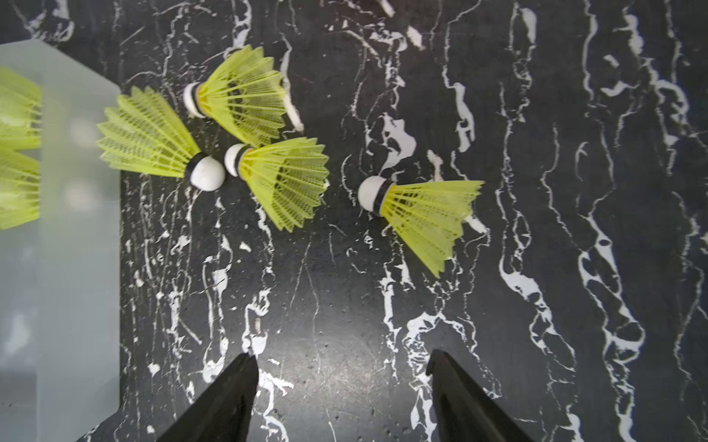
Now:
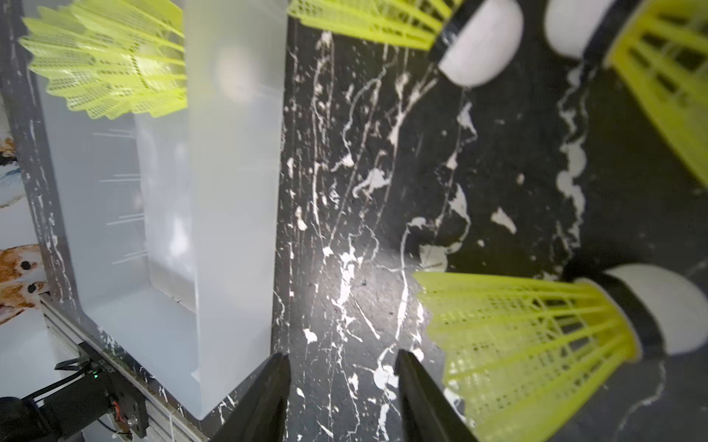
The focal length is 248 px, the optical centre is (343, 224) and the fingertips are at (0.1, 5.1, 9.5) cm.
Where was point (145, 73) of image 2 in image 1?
[2, 200]
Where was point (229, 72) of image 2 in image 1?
[75, 194]
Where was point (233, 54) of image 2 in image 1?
[77, 185]
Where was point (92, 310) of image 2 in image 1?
out of view
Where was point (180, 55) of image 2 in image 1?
[35, 188]
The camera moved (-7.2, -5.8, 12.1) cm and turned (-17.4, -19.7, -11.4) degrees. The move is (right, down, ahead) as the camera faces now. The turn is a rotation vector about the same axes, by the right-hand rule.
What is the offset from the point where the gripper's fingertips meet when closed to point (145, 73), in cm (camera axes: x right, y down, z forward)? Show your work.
In image 1: (2, 200)
Lens distortion: small
Without the rotation = (2, 200) rotated by (17.4, 19.7, 11.4) degrees = (169, 92)
Parallax in x = 169 - 145 = 24 px
Pixels from centre = 169 - 343 = -174 px
Depth = (focal length × move right - pixels from centre × move ahead) / parallax = (248 × (-7.2) - (-174) × 12.1) / 24 = (-1785.6 - (-2105.4)) / 24 = 319.8 / 24 = 13.3 cm
Right of the camera ≈ -10.6 cm
Down from the camera ≈ -7.6 cm
Offset = (right, down, depth) - fingertips = (-10.6, -7.6, 13.3) - (0.1, 5.1, 9.5) = (-10.7, -12.7, 3.8) cm
Between the fingers? no
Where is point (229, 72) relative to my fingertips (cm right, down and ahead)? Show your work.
In image 1: (75, 194)
Lens distortion: small, but non-square pixels can throw off triangulation
Estimated depth ≈ 11.3 cm
Right of the camera ≈ -5.2 cm
Down from the camera ≈ -6.5 cm
Offset = (right, down, depth) - fingertips = (-5.2, -6.5, 11.3) - (0.1, 5.1, 9.5) = (-5.3, -11.6, 1.8) cm
Between the fingers? no
